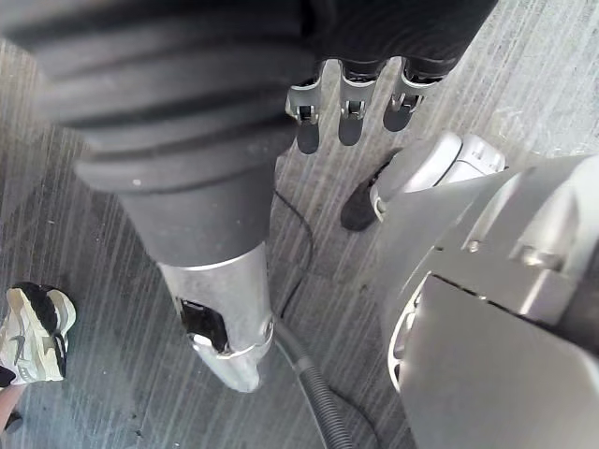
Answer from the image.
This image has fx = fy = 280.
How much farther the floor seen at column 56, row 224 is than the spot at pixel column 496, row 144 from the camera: 0.203 m.
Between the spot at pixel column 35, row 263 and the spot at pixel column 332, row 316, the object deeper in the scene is the spot at pixel column 35, row 263.
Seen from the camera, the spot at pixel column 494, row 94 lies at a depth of 0.531 m.
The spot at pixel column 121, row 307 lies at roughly 0.740 m from the camera.
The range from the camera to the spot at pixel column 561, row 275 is 0.074 m.
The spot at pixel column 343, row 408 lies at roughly 0.685 m from the camera.
